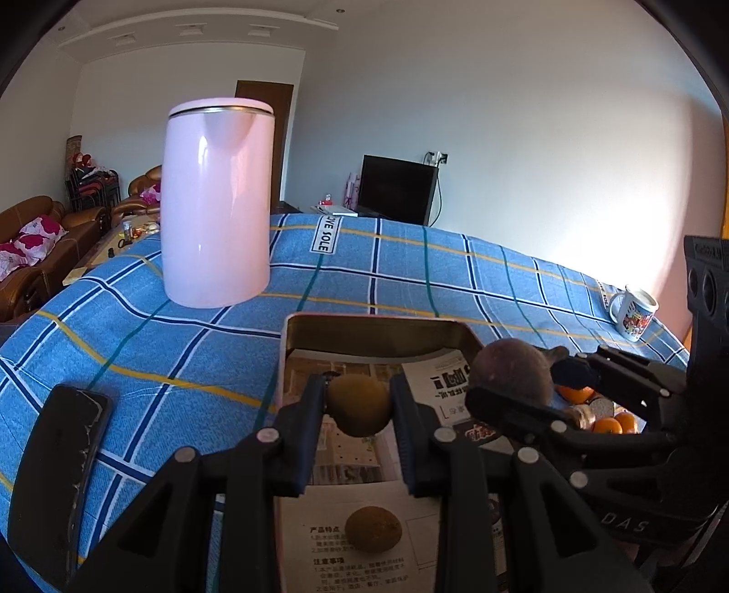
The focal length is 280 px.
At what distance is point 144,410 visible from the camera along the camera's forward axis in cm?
14.3

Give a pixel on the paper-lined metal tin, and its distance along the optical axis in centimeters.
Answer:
[378,331], 22.2 centimeters

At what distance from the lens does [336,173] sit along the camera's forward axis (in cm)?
269.3

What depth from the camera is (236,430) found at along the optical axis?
152 millimetres

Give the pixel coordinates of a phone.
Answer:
(55,475)

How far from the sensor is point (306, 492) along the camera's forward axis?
5.06 inches

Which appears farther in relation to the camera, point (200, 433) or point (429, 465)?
point (200, 433)

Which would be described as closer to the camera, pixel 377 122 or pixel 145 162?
pixel 377 122

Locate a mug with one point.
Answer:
(634, 310)

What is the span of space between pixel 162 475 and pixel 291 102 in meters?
4.702

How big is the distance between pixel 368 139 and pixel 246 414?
2555 millimetres

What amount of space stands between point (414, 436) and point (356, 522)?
67mm

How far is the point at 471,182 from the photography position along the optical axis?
1.432 metres

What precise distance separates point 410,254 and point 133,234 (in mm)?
1709

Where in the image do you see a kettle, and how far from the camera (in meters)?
(217, 201), 0.225 meters

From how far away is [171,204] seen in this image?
21.3cm

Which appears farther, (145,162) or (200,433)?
(145,162)

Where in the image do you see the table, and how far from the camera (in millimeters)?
[182, 347], 203 millimeters

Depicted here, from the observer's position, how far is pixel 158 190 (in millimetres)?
2346

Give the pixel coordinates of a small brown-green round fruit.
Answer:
[360,404]

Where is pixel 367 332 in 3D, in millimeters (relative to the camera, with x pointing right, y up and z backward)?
(9, -16, -221)

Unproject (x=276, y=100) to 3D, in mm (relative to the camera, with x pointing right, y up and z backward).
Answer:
(-1199, 3177, -3173)

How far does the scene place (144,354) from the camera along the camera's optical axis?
0.189m
